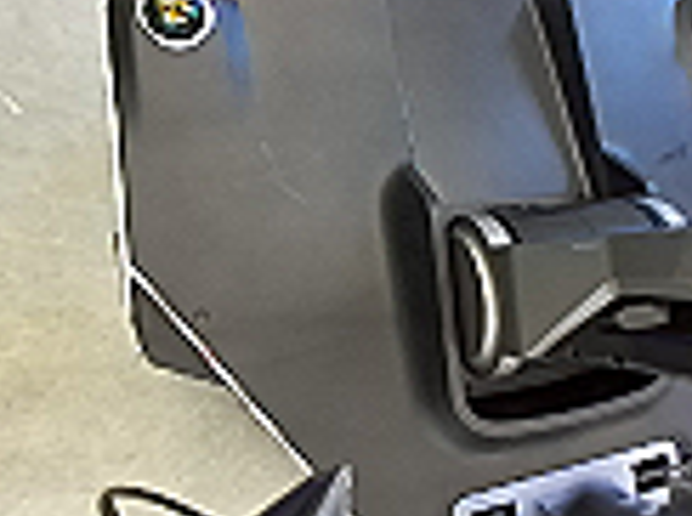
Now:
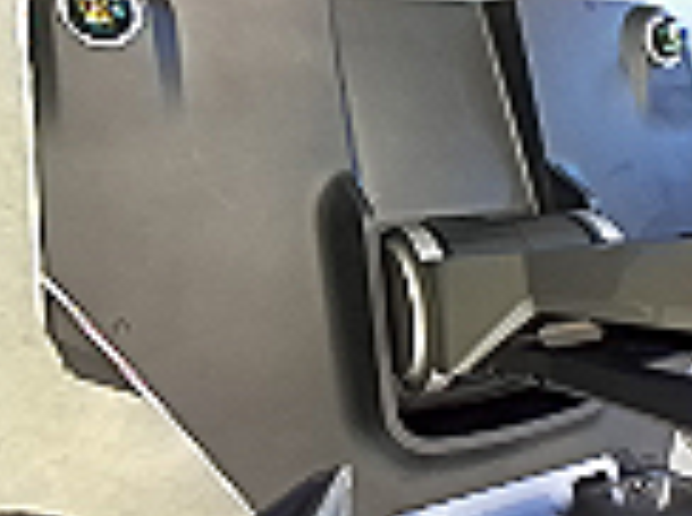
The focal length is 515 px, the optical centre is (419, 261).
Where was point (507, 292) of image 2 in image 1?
[588, 275]
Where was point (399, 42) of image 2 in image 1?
[452, 33]
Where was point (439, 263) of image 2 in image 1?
[509, 250]
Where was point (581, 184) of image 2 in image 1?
[633, 167]
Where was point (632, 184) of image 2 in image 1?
[687, 169]
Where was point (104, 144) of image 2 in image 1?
[182, 141]
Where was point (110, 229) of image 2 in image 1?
[190, 222]
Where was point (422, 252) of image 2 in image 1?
[491, 239]
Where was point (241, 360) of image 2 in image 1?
[314, 346]
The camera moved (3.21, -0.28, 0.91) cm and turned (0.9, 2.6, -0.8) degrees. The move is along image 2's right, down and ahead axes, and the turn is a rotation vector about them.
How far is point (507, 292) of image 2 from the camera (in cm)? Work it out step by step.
In image 1: (588, 275)
Lens distortion: small
Corrected for the turn = (588, 275) rotated by (-0.9, -2.6, 0.8) degrees = (562, 285)
Parallax in x = 562 - 507 = 55 px
Pixels from centre = 562 - 419 = 143 px
Depth = (focal length * move right - pixels from centre * move ahead) / parallax = (515 * 3.21 - 143 * 0.91) / 55 = (1653.15 - 130.13) / 55 = 1523.02 / 55 = 27.7 cm
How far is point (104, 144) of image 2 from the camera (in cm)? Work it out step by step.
In image 1: (182, 141)
Lens distortion: small
Corrected for the turn = (182, 141) rotated by (-0.9, -2.6, 0.8) degrees = (156, 143)
Parallax in x = 156 - 104 = 52 px
Pixels from centre = 156 - 419 = -263 px
Depth = (focal length * move right - pixels from centre * move ahead) / parallax = (515 * 3.21 - (-263) * 0.91) / 52 = (1653.15 - (-239.33)) / 52 = 1892.48 / 52 = 36.4 cm
